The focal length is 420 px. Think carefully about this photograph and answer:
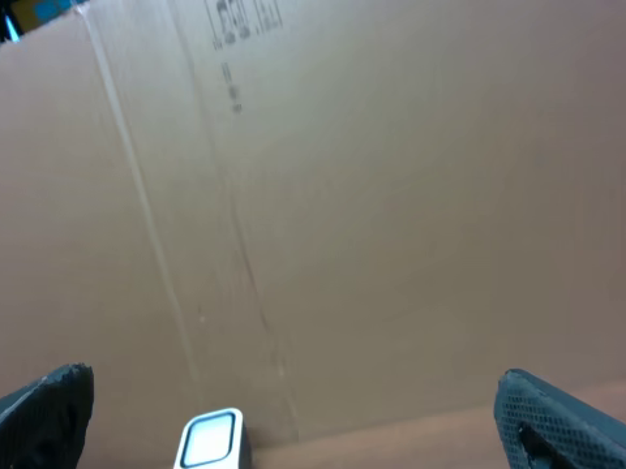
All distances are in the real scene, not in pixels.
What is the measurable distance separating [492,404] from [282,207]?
0.41m

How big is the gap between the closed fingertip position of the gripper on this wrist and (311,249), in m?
0.54

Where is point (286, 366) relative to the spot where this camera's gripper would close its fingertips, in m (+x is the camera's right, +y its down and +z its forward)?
(-0.038, 0.171, 0.562)

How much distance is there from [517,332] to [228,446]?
42.7 cm

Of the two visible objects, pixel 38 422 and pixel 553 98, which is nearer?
pixel 38 422

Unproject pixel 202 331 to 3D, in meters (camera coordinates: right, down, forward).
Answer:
(-0.177, 0.156, 0.671)

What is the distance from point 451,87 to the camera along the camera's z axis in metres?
0.59

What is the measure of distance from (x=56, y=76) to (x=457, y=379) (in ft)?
2.59

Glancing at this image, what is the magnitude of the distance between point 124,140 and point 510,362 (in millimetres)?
675

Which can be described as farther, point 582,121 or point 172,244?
point 172,244

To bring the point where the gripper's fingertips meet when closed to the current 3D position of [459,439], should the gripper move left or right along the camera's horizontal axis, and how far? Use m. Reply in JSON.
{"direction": "right", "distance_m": 0.193}

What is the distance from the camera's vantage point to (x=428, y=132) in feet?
1.98

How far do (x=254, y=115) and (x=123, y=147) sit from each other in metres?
0.22

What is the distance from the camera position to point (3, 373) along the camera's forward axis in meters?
0.73

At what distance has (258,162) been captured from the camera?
638 mm

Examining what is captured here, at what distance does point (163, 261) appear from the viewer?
67.1cm

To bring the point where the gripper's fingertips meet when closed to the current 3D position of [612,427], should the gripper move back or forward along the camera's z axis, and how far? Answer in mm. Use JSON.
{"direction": "back", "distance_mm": 28}

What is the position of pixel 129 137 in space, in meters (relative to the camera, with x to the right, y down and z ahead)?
(-0.294, -0.156, 0.662)

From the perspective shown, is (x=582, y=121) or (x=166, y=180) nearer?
(x=582, y=121)

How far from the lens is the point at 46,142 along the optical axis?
0.68 m

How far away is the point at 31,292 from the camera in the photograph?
0.71m

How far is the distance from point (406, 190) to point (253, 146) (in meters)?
0.24

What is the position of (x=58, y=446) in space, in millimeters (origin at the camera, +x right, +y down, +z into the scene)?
(-51, 42, 81)

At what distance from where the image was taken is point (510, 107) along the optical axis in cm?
58.7

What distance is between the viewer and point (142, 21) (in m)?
0.65
